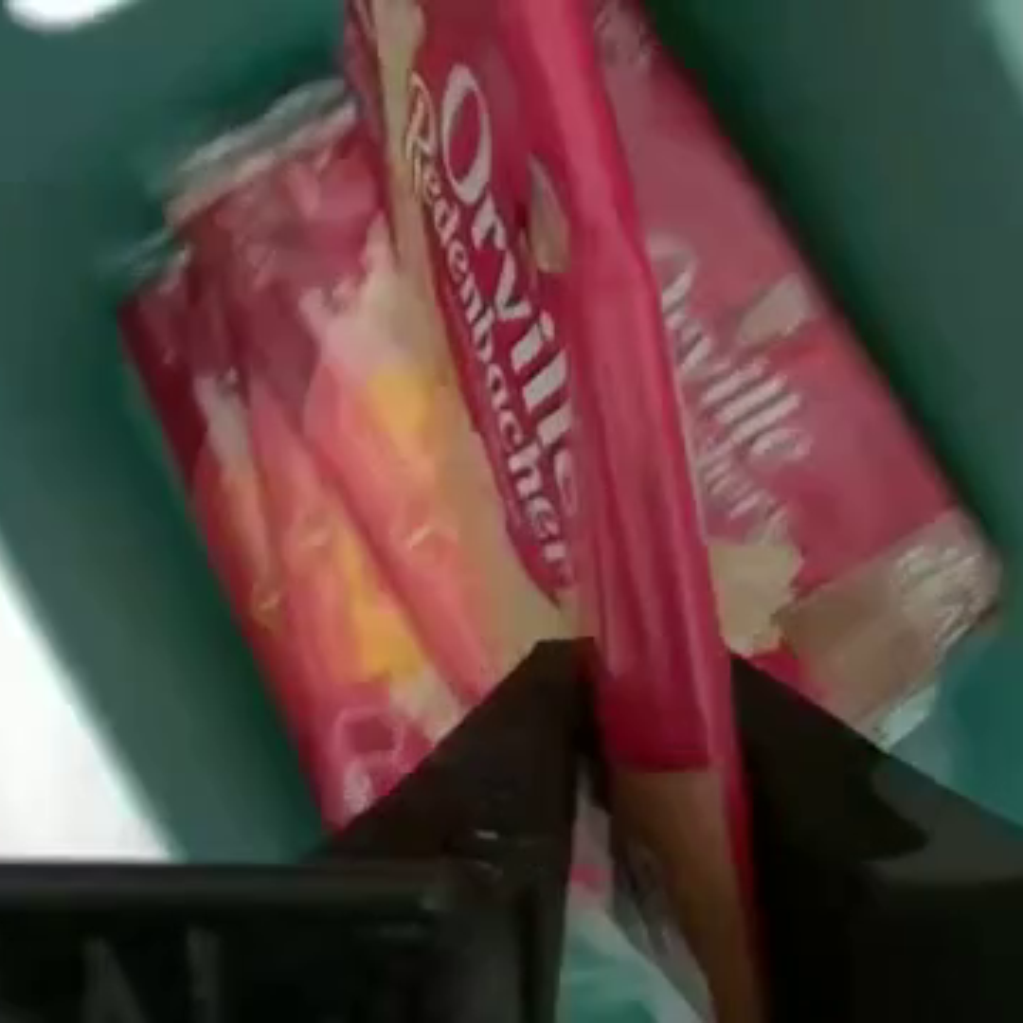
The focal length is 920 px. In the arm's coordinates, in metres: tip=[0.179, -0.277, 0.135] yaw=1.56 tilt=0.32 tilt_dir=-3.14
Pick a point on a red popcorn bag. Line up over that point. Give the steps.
Red popcorn bag: at (603, 552)
Spot straight below the gripper: (618, 675)
Offset right in the picture ≈ -0.004 m
Offset up in the picture ≈ 0.017 m
Picture right, in the arm's axes = (cos(yaw), sin(yaw)) = (cos(1.56), sin(1.56)) = (0.011, 1.000)
Picture up, in the arm's axes = (-sin(yaw), cos(yaw)) = (-1.000, 0.011)
Move = offset right × picture right + offset up × picture up = -0.004 × (0.011, 1.000) + 0.017 × (-1.000, 0.011) = (-0.017, -0.004) m
Target = tip + move = (0.179, -0.277) + (-0.017, -0.004) = (0.162, -0.281) m
Distance to move = √((-0.017)² + (-0.004)²) = 0.017 m
Lined up to begin with (within 0.02 m)? 0.017 < 0.02, so yes
